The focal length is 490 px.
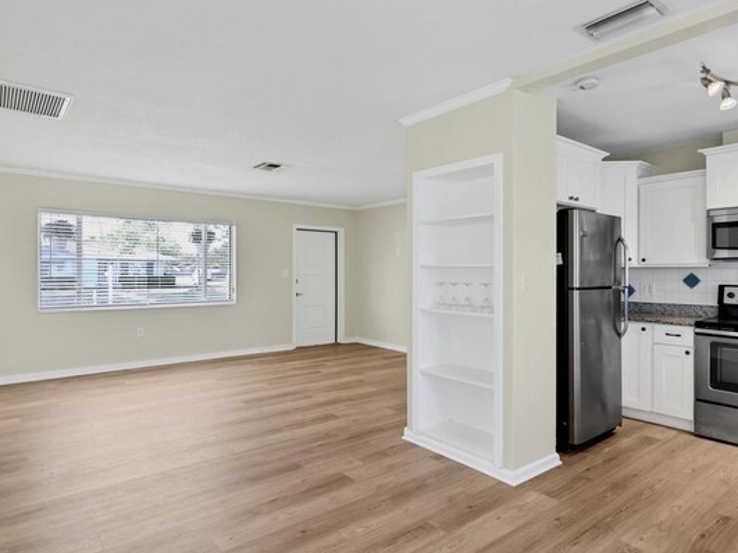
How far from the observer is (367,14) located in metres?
2.22

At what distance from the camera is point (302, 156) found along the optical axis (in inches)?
192

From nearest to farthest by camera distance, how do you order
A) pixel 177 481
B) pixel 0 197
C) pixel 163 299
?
1. pixel 177 481
2. pixel 0 197
3. pixel 163 299

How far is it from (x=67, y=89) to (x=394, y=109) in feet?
6.99

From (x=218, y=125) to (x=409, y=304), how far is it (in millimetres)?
2075

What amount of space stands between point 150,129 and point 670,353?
15.2ft

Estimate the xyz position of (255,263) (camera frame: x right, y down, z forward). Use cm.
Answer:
(-175, -20, 751)

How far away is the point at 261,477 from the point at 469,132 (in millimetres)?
2616

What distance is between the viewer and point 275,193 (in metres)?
7.19

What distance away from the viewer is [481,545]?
2309mm

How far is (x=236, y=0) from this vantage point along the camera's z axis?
2128 mm

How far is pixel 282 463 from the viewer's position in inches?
130

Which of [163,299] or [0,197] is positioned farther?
[163,299]

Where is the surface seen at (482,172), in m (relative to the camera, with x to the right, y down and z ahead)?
(0.78, -0.71, 3.30)

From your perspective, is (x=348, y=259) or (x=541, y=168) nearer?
(x=541, y=168)

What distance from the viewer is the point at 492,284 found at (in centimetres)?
337

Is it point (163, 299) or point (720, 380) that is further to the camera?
point (163, 299)

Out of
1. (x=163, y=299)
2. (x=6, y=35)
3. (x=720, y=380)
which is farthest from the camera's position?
(x=163, y=299)

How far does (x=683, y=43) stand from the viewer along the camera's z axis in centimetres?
252

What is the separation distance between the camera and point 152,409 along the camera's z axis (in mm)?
4583

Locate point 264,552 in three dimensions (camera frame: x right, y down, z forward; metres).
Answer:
(-0.49, 1.29, 2.28)

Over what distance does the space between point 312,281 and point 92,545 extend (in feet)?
19.9

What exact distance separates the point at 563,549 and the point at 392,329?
5739mm
